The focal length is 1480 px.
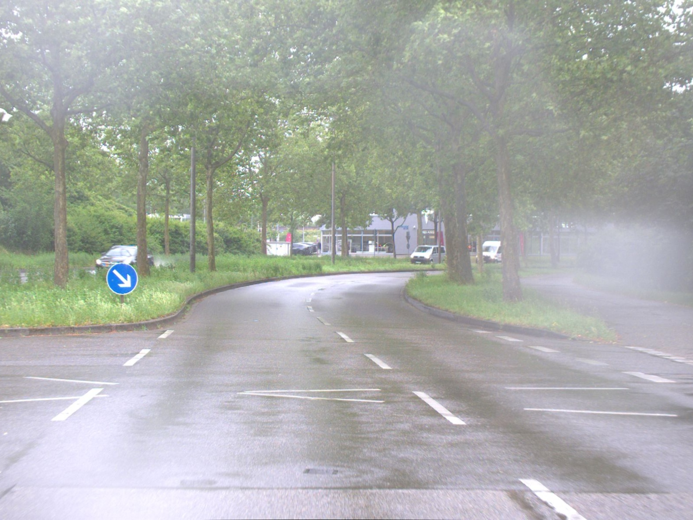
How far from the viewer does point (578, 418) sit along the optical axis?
44.2 ft

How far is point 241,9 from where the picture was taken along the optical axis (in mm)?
37847

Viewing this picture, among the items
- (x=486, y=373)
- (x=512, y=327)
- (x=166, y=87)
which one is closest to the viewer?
(x=486, y=373)

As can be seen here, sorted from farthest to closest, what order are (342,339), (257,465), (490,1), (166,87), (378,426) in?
(166,87)
(490,1)
(342,339)
(378,426)
(257,465)

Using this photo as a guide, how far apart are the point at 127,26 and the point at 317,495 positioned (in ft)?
94.2

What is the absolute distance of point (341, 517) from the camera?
8431mm

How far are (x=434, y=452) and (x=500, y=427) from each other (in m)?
1.83

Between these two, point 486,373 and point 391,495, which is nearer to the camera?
point 391,495

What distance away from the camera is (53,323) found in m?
25.3

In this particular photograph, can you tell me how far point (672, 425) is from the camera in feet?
43.2

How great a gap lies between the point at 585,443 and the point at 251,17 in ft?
90.7

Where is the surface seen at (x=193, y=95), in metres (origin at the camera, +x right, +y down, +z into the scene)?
(-4.07, -4.37, 39.55)

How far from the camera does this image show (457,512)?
8.50m

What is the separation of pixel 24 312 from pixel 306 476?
660 inches

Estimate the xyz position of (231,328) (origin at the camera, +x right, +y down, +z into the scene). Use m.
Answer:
(-2.17, 1.28, 27.89)

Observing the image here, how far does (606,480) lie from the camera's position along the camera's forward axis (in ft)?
32.3

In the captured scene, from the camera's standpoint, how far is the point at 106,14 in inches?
1293

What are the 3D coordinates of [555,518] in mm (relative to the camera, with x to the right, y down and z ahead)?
(1175, 1446, 8393)

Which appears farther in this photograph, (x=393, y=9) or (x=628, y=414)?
(x=393, y=9)

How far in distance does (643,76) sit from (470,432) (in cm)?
2316

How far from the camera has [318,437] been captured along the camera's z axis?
11721 millimetres

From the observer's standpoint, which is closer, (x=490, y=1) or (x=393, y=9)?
(x=490, y=1)

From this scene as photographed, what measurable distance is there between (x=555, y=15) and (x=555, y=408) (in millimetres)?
21258
